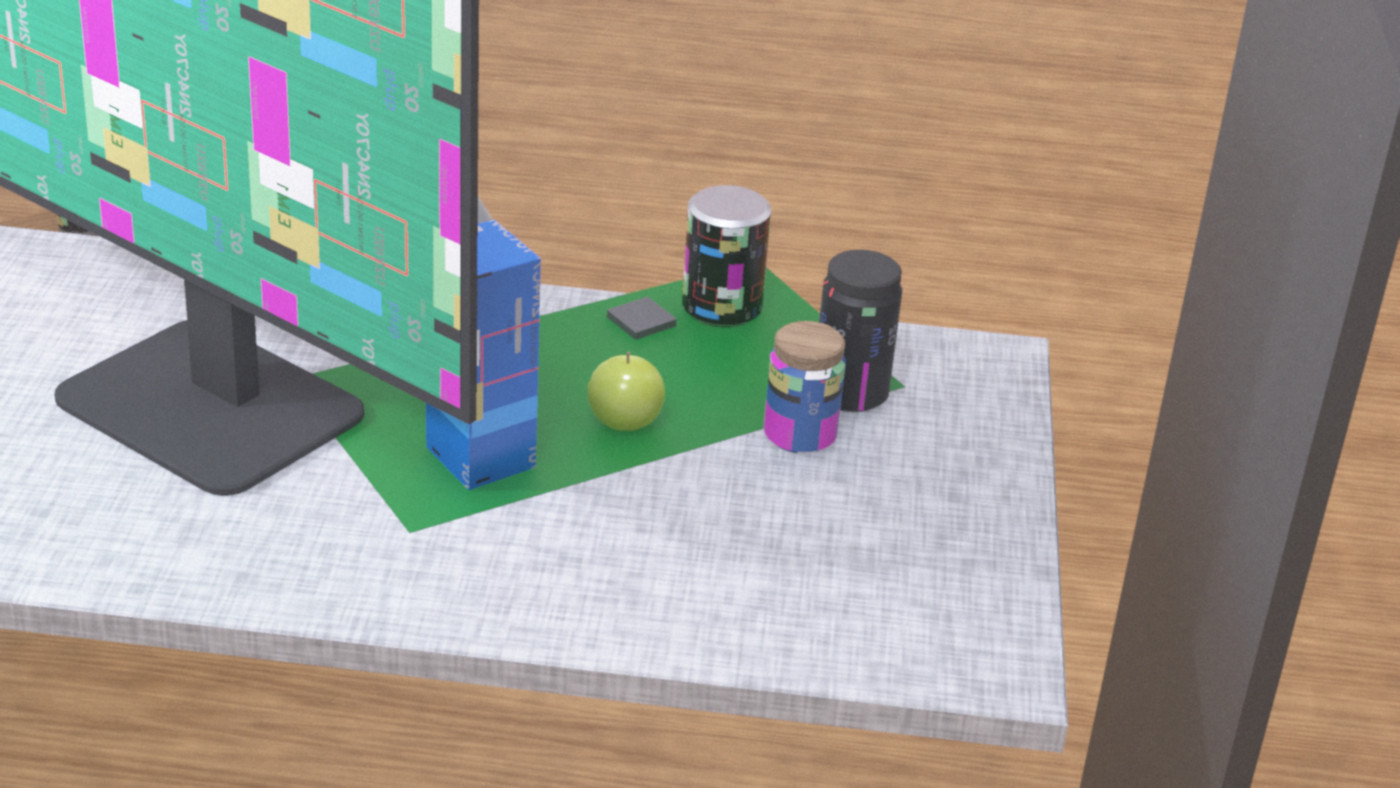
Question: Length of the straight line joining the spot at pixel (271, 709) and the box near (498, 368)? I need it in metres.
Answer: 1.27 m

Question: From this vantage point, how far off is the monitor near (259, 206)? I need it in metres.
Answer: 1.68 m

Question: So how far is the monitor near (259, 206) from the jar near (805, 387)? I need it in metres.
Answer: 0.46 m

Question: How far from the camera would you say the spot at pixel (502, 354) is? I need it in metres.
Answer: 1.72 m

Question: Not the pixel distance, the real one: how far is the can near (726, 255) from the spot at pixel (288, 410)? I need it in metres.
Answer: 0.41 m

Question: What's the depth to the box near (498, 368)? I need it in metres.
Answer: 1.72 m

